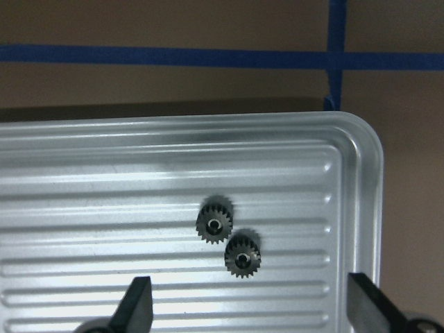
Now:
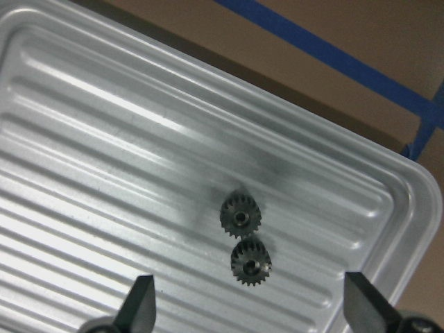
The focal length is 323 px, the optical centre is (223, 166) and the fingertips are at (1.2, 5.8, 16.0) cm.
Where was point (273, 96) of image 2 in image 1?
[189, 116]
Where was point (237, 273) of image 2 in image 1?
[234, 271]
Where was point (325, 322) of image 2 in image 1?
[333, 277]
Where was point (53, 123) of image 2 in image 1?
[35, 219]
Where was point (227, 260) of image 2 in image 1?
[223, 263]
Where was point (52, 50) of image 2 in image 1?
[6, 164]
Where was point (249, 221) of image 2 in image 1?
[222, 225]
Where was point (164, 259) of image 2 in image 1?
[173, 285]
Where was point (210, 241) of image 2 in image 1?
[203, 254]
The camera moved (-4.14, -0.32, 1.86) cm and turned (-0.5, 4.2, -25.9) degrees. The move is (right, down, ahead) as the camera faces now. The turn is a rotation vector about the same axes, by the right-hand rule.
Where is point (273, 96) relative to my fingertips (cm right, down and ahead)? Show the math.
In image 1: (189, 116)
Lens distortion: small
Without the rotation = (189, 116) rotated by (0.5, -4.2, 25.9) degrees = (192, 98)
Parallax in x = 192 - 273 = -81 px
Pixels from centre = 192 - 223 = -31 px
Depth = (focal length * move right - pixels from centre * move ahead) / parallax = (323 * (-4.14) - (-31) * 1.86) / (-81) = (-1337.22 - (-57.66)) / (-81) = -1279.56 / (-81) = 15.8 cm
Right of the camera = (x - centre x) * depth / focal length = (273 - 223) * 15.8 / 323 = 2.4 cm
Down from the camera = (y - centre y) * depth / focal length = (96 - 166) * 15.8 / 323 = -3.4 cm
Offset = (right, down, depth) - fingertips = (2.4, -3.4, 15.8) - (1.2, 5.8, 16.0) = (1.2, -9.2, -0.2) cm
Between the fingers? no
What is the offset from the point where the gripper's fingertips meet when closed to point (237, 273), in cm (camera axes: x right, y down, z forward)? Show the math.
In image 1: (234, 271)
Lens distortion: small
Without the rotation = (234, 271) rotated by (0.5, -4.2, 25.9) degrees = (165, 258)
Parallax in x = 165 - 237 = -72 px
Pixels from centre = 165 - 223 = -58 px
Depth = (focal length * move right - pixels from centre * move ahead) / parallax = (323 * (-4.14) - (-58) * 1.86) / (-72) = (-1337.22 - (-107.88)) / (-72) = -1229.34 / (-72) = 17.1 cm
Right of the camera = (x - centre x) * depth / focal length = (237 - 223) * 17.1 / 323 = 0.7 cm
Down from the camera = (y - centre y) * depth / focal length = (273 - 166) * 17.1 / 323 = 5.7 cm
Offset = (right, down, depth) - fingertips = (0.7, 5.7, 17.1) - (1.2, 5.8, 16.0) = (-0.5, -0.1, 1.1) cm
Between the fingers? maybe
